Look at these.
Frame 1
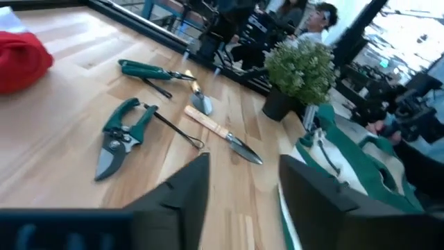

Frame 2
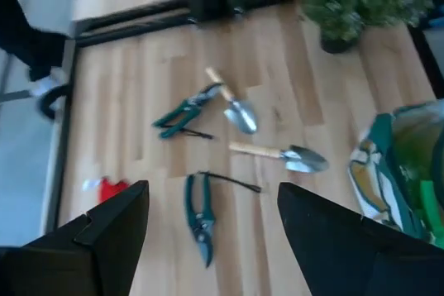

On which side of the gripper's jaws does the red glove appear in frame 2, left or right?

left

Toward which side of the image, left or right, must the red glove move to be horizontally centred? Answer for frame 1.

right

